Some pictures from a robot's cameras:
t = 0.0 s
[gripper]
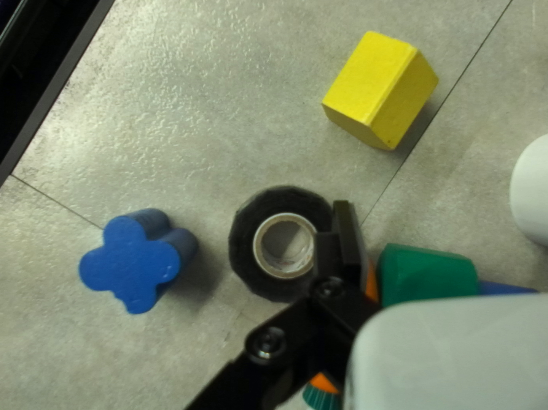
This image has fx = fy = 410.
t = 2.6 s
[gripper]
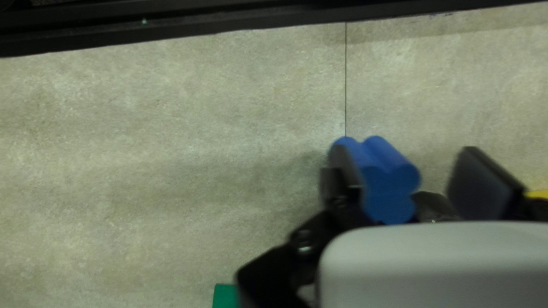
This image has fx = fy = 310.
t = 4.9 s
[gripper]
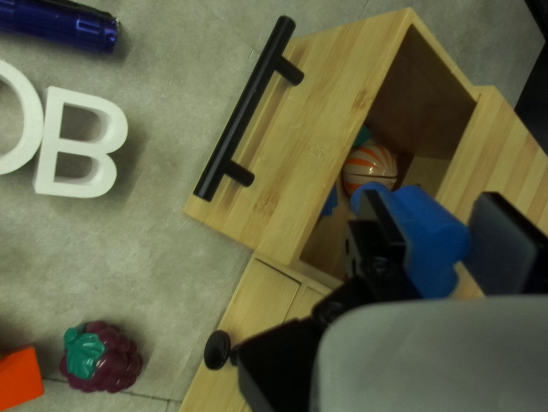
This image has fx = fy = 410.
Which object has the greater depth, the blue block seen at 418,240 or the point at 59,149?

The point at 59,149.

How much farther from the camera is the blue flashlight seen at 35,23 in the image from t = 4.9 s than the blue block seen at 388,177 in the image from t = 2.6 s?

8.7cm.

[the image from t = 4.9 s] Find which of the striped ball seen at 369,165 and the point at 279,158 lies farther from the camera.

The striped ball seen at 369,165.

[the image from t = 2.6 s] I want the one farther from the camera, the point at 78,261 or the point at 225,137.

The point at 78,261.

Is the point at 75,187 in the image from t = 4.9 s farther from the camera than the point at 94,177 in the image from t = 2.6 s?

Yes.

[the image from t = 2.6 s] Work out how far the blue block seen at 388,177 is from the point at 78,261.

20.9cm.

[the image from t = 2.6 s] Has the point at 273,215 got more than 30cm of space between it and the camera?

No.

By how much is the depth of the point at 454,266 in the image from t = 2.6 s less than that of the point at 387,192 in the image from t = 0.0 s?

15.0cm.

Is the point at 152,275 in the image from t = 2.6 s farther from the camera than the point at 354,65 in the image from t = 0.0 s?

Yes.

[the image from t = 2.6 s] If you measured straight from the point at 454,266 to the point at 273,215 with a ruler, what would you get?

14.3cm.

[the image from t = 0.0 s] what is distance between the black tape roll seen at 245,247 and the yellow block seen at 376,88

9.4cm.

